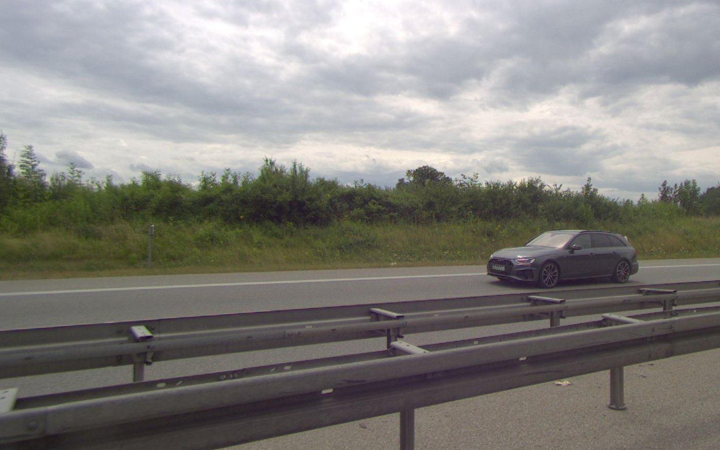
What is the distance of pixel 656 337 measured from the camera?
12.4 ft

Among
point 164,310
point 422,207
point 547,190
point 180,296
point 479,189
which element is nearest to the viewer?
point 164,310

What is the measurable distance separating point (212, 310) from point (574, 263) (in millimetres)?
9294

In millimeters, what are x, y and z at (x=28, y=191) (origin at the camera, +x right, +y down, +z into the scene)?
(-12405, -1250, 20726)

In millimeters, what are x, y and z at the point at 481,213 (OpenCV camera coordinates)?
(6687, -622, 27387)

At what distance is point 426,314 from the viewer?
15.2ft

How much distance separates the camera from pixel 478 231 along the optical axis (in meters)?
24.7

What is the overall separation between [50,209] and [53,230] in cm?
163

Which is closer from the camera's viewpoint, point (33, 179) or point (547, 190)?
point (33, 179)

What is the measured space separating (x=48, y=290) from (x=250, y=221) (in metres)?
10.9

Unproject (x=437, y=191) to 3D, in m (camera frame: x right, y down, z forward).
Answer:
(4.12, -1.72, 26.64)

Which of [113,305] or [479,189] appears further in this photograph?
[479,189]

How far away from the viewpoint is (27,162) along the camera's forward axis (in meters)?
21.7

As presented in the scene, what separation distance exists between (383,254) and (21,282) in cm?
1212

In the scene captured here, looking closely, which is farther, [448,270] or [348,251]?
[348,251]

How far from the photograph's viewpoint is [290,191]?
21954 mm

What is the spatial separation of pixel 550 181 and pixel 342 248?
1573 centimetres

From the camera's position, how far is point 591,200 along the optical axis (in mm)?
30901

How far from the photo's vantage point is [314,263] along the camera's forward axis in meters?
16.0

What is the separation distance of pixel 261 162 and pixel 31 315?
49.3 ft

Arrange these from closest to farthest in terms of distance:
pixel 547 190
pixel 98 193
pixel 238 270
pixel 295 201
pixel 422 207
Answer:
pixel 238 270 → pixel 98 193 → pixel 295 201 → pixel 422 207 → pixel 547 190

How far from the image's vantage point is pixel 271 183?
22665 millimetres

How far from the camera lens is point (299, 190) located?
2260 centimetres
